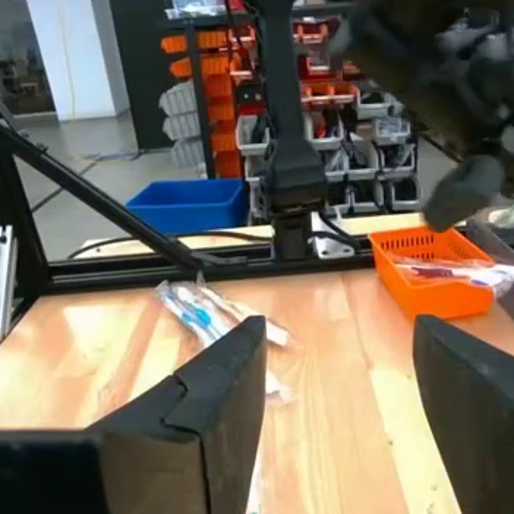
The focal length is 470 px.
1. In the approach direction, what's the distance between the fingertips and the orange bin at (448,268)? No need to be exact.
385mm along the approach axis.
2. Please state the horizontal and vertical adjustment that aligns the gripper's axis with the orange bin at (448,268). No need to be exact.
Move 161mm to the right and 144mm down.
